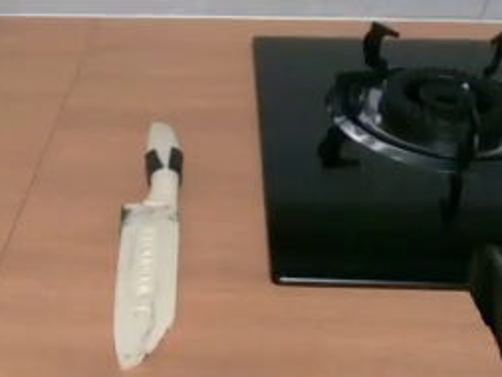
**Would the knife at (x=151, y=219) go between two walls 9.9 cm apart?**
yes

